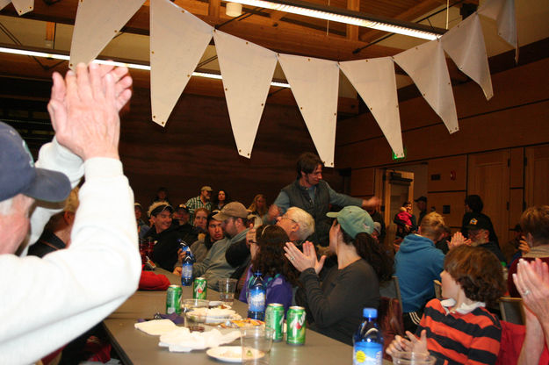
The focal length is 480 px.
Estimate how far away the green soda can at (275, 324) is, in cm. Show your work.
Opposite edges: (275, 303), (273, 341)
Real size ≈ 14.1 cm
Size in the image = √((275 - 273)² + (341 - 303)²) = 38 px
Distance = focal length · real size / size in the image = 480 · 14.1 / 38 = 178.1 cm
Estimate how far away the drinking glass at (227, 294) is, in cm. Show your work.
Opposite edges: (229, 278), (224, 304)
Real size ≈ 13.8 cm
Size in the image = √((229 - 224)² + (304 - 278)²) = 26 px
Distance = focal length · real size / size in the image = 480 · 13.8 / 26 = 254.8 cm
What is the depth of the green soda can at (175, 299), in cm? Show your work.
Opposite edges: (174, 284), (172, 313)
Real size ≈ 13.3 cm
Size in the image = √((174 - 172)² + (313 - 284)²) = 29 px
Distance = focal length · real size / size in the image = 480 · 13.3 / 29 = 220.1 cm
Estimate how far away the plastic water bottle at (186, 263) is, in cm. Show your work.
Opposite edges: (184, 241), (186, 285)
Real size ≈ 30.6 cm
Size in the image = √((186 - 184)² + (285 - 241)²) = 44 px
Distance = focal length · real size / size in the image = 480 · 30.6 / 44 = 333.8 cm
